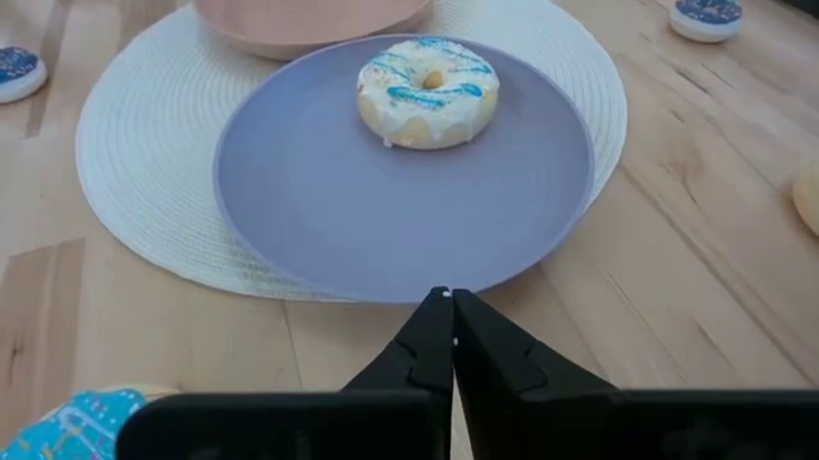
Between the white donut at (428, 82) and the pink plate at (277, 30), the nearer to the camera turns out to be the white donut.
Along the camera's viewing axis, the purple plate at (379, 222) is 21.1 cm out.
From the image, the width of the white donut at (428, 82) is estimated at 7.7 cm.
